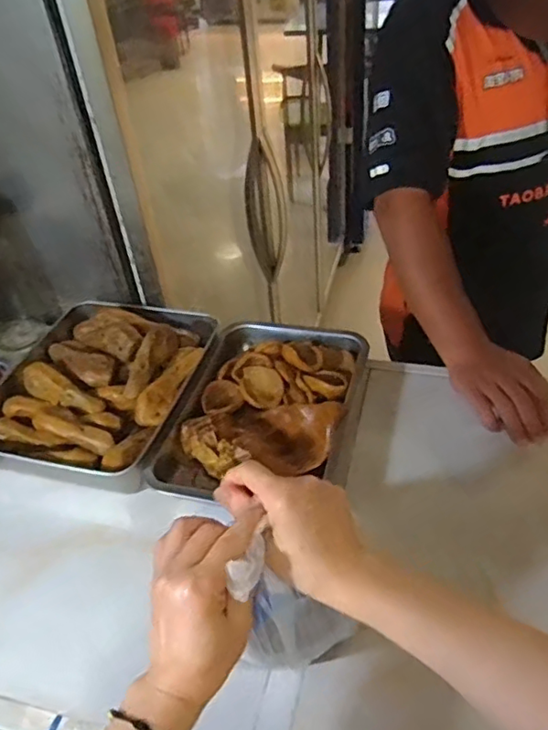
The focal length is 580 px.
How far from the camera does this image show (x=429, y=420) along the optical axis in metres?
0.694

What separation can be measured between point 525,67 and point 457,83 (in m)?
0.097

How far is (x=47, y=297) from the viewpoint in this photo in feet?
2.952

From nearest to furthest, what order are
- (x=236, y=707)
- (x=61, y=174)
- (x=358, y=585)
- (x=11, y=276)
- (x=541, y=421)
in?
(x=358, y=585)
(x=236, y=707)
(x=541, y=421)
(x=61, y=174)
(x=11, y=276)

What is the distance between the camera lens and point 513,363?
710 millimetres

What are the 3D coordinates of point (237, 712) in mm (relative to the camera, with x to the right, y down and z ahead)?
(-31, 293, 479)

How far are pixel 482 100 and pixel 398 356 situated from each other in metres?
0.532

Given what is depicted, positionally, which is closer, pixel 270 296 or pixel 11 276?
pixel 11 276

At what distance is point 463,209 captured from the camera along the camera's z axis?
1.036 metres

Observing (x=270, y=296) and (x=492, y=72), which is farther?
(x=270, y=296)

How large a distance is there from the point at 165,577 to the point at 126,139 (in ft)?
1.796

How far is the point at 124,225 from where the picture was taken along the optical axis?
801 millimetres

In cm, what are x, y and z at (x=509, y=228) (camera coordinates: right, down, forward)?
(40.7, -23.4, 101.0)

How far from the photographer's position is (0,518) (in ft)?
2.142

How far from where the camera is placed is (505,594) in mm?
562

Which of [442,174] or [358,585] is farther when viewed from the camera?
[442,174]

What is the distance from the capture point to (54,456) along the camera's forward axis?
2.160 feet

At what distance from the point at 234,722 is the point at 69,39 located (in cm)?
70.9

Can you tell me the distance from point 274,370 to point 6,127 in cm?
45.9

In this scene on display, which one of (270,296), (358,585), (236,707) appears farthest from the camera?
(270,296)

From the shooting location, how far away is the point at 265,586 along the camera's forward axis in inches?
17.03

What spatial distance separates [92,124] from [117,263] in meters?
0.191

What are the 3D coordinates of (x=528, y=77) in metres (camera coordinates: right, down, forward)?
(0.340, -0.383, 0.787)
